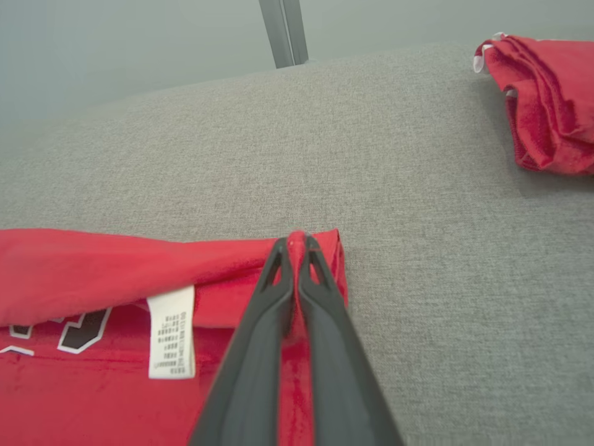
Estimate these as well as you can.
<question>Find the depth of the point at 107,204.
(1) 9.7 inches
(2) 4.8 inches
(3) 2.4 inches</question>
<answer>(1)</answer>
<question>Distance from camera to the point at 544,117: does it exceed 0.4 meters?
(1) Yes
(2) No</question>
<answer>(2)</answer>
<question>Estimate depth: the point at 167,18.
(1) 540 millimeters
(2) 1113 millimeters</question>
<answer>(1)</answer>
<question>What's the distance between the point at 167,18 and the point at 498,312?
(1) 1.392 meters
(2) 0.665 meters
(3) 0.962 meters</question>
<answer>(2)</answer>
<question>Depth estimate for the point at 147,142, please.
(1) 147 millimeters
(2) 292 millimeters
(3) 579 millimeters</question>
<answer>(2)</answer>
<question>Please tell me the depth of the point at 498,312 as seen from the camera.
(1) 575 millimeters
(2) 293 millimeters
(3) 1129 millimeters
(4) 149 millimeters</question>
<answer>(4)</answer>
